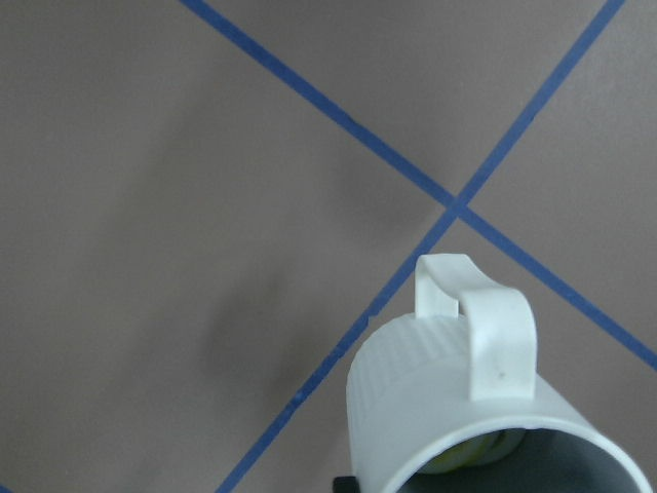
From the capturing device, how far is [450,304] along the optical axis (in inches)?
7.76

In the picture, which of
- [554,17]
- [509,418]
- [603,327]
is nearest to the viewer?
[509,418]

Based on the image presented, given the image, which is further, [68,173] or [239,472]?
[239,472]

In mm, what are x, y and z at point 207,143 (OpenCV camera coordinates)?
(-84, -74, 331)

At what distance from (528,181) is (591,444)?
0.22m

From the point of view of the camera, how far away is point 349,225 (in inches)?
13.46

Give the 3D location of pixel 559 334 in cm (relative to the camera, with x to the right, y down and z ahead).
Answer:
(17.3, 6.4, 35.8)

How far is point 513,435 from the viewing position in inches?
7.25

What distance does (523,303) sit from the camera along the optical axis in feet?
0.47

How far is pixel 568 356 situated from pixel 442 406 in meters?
0.27

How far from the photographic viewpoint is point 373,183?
337 millimetres

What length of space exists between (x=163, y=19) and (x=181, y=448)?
31.2cm

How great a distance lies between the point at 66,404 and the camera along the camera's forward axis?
36.3cm

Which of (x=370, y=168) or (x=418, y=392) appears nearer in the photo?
(x=418, y=392)

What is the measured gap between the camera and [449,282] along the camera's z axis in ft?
0.52

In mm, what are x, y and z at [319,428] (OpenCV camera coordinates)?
(-7, 138, 369)

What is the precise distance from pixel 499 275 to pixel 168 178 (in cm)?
24.7

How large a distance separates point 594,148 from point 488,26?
0.371 ft

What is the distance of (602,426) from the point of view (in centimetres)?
37.1

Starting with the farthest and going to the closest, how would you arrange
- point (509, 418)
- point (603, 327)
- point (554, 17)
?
point (603, 327)
point (554, 17)
point (509, 418)

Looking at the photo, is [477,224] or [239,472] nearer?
[477,224]

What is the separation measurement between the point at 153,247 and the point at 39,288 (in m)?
0.09

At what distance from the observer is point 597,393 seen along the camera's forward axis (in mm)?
366
